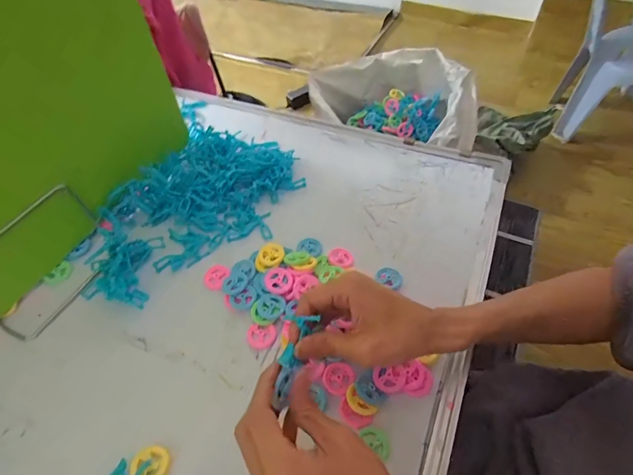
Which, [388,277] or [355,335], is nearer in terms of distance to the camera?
[355,335]

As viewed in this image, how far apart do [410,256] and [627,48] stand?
51.80 inches

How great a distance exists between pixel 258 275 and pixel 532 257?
3.038 ft

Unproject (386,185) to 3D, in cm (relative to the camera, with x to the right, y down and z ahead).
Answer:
(9.7, -7.2, 51.0)

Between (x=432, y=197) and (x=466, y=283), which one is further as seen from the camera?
(x=432, y=197)

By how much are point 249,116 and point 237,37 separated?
5.369 ft

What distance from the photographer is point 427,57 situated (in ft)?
2.460

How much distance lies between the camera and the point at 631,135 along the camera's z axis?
131.0 cm

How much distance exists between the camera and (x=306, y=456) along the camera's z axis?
222mm

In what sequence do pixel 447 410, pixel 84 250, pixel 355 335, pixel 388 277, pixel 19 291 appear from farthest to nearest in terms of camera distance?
1. pixel 19 291
2. pixel 84 250
3. pixel 388 277
4. pixel 447 410
5. pixel 355 335

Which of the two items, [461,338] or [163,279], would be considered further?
[163,279]

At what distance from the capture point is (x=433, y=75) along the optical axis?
0.760m

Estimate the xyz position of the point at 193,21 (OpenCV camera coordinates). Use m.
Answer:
(-0.314, -0.548, 0.935)

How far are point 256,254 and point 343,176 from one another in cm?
18.0

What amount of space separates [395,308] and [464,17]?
5.676 feet

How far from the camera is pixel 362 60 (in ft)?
2.556

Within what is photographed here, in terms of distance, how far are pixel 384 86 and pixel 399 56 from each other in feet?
0.213

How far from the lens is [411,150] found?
543mm

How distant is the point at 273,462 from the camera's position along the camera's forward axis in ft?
0.713

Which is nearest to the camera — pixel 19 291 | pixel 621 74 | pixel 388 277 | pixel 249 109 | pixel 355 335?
pixel 355 335

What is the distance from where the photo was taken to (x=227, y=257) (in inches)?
17.39

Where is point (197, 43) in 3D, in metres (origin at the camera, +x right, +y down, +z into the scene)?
(-0.310, -0.505, 0.959)

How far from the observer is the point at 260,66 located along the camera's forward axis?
1.632 meters
